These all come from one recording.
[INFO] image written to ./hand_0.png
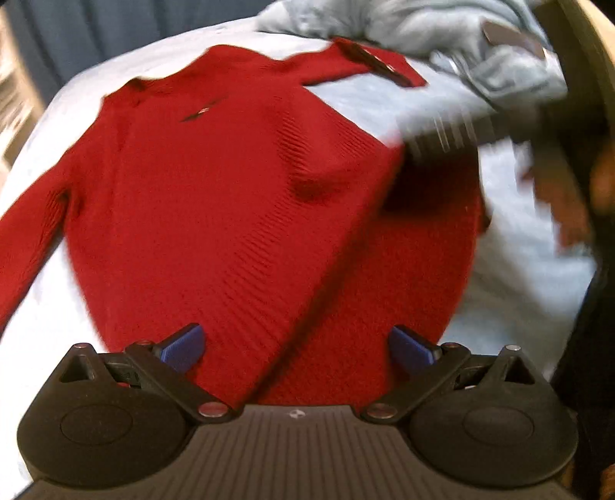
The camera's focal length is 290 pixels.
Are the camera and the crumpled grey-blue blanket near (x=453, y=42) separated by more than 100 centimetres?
no

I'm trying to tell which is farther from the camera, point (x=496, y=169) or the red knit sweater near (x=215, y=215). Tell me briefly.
Farther: point (x=496, y=169)

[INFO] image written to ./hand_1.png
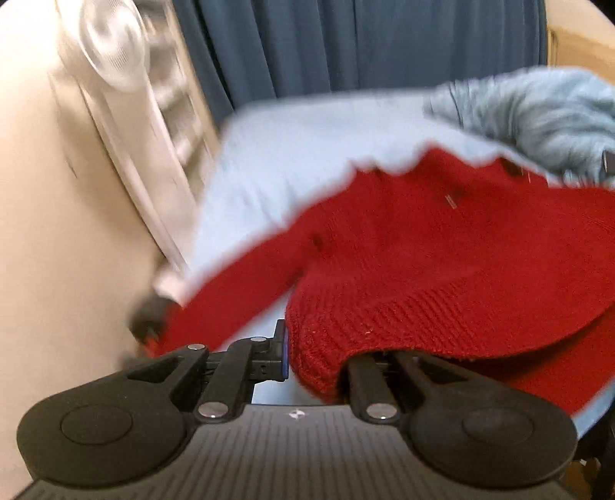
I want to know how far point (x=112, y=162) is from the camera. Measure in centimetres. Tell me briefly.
Close to 84.7 centimetres.

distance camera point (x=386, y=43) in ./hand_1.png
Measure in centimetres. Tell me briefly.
About 102.3 centimetres.

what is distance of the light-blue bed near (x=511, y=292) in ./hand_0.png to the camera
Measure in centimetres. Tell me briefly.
19.1 centimetres or so.

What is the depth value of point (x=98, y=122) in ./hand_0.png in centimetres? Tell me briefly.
The camera is 31.4 centimetres from point (x=98, y=122) in ./hand_0.png.

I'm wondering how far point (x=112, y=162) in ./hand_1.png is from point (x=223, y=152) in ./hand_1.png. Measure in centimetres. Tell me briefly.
approx 43.6 centimetres

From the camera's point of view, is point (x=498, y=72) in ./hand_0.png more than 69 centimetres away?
no

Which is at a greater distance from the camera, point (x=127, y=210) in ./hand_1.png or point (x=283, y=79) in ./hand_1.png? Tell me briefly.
Point (x=283, y=79) in ./hand_1.png is the farther one.

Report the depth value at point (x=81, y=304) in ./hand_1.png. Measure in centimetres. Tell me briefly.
I'd estimate 62.5 centimetres.

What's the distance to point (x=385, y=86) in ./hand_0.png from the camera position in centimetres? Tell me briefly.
The camera is 41.6 centimetres from point (x=385, y=86) in ./hand_0.png.

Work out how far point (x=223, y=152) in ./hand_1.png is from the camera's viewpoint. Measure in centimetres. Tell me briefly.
Around 92.5 centimetres.

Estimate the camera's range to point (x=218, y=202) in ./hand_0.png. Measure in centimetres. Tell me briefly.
22.4 centimetres, roughly.

